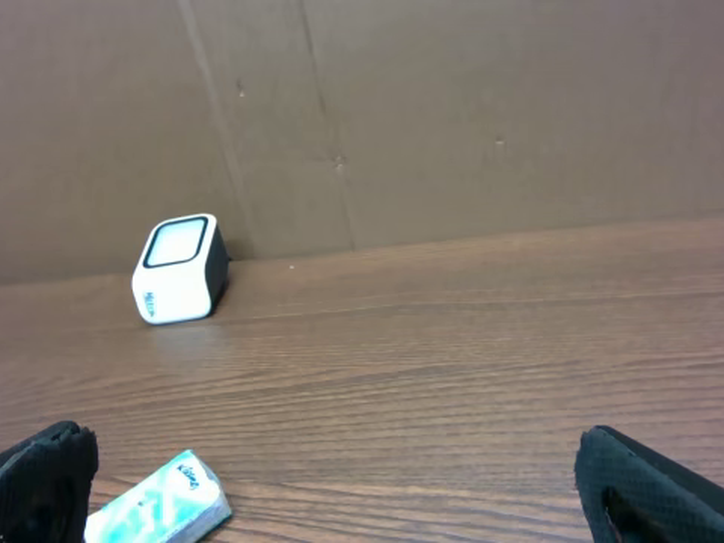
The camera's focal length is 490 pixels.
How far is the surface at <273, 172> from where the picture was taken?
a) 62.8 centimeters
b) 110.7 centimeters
a
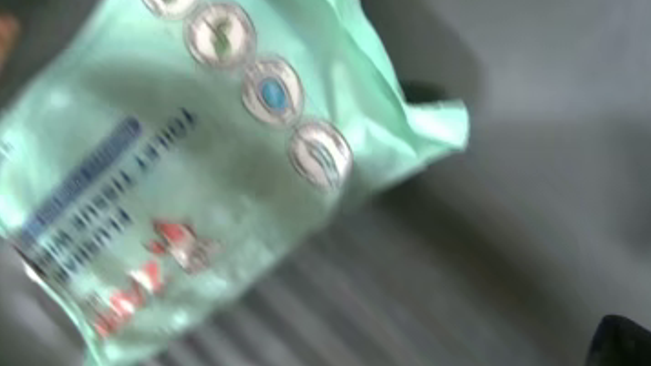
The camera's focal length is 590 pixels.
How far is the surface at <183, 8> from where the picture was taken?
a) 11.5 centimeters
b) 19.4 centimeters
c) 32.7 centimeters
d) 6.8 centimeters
a
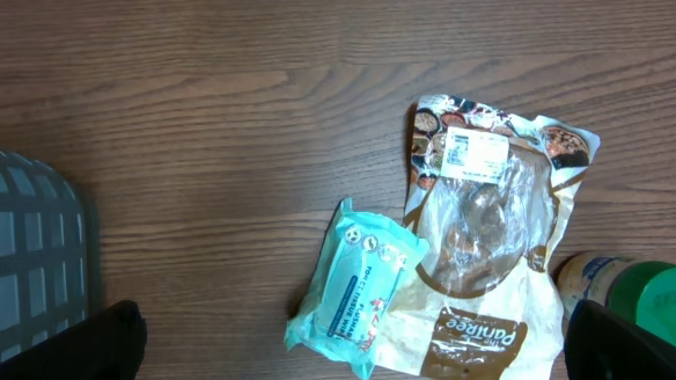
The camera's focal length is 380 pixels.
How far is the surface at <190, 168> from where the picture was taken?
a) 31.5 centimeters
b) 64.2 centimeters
a
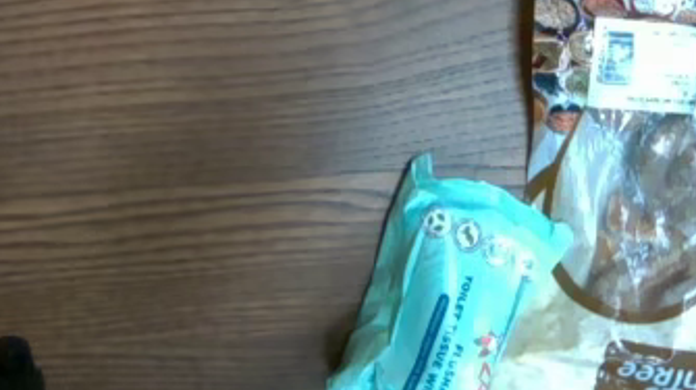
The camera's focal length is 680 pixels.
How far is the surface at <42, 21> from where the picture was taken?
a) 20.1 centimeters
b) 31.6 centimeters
b
